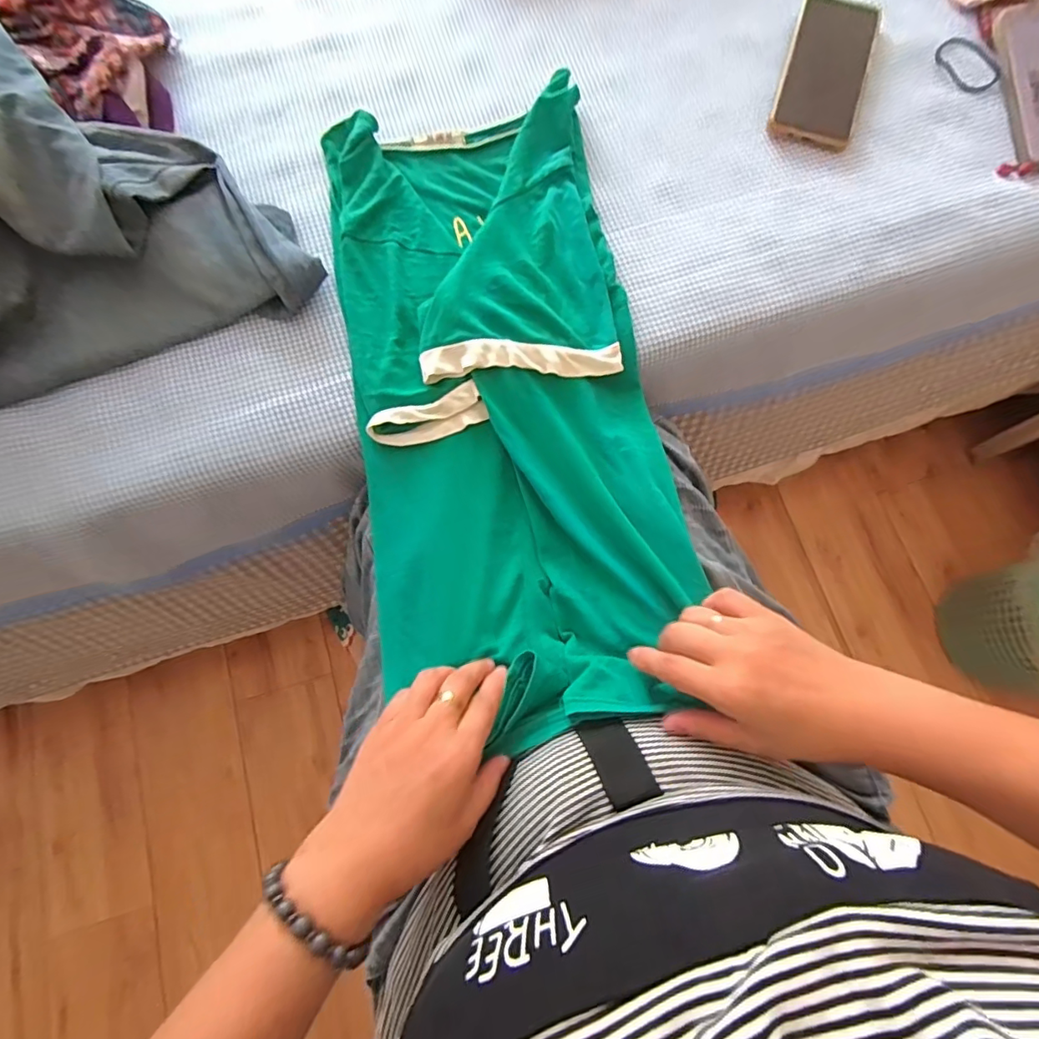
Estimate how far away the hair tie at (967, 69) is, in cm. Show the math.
Endpoints: (945, 39), (990, 89)
Actual size ~ 6.5 cm
Size in the image = sqrt((990 - 945)**2 + (89 - 39)**2) = 67 px
Focal length ~ 530 px
Distance = focal length * actual size / size in the image = 530 * 6.5 / 67 = 51.4 cm
